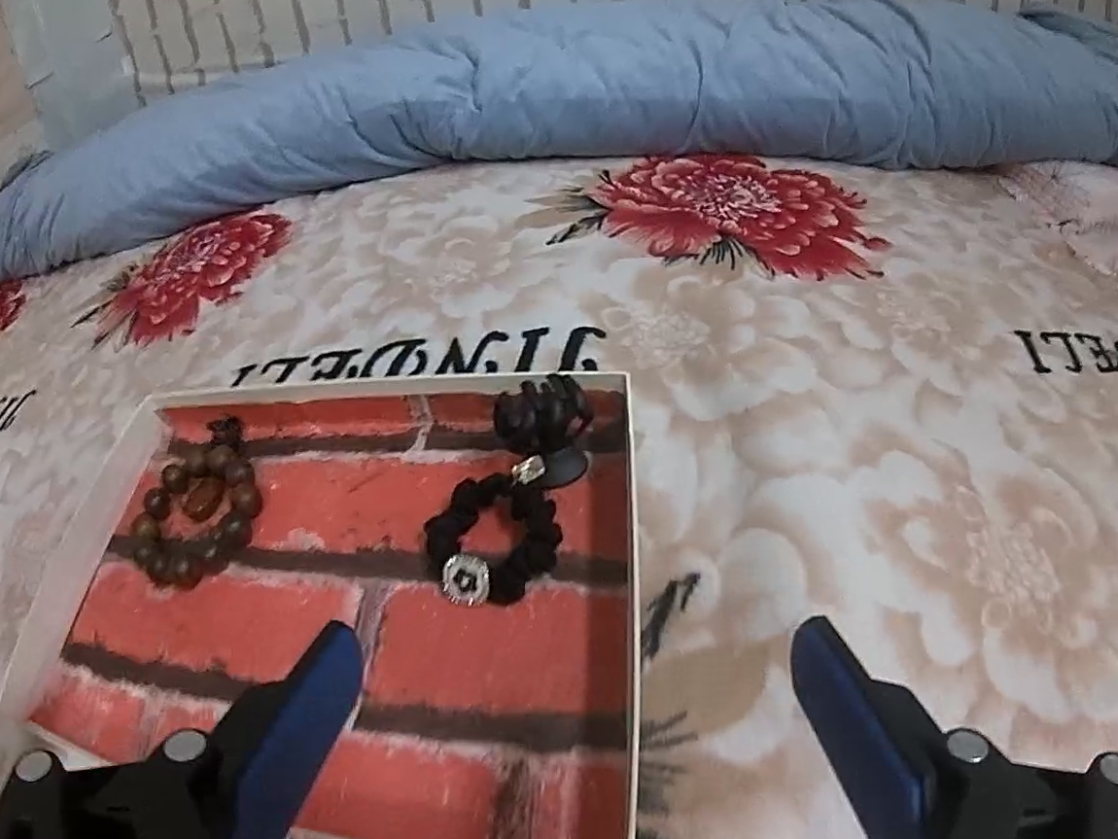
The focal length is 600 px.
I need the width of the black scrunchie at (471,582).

6.4 centimeters

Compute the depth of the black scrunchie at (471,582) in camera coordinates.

26.4 centimeters

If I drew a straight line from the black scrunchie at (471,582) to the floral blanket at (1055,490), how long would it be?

32.8 centimeters

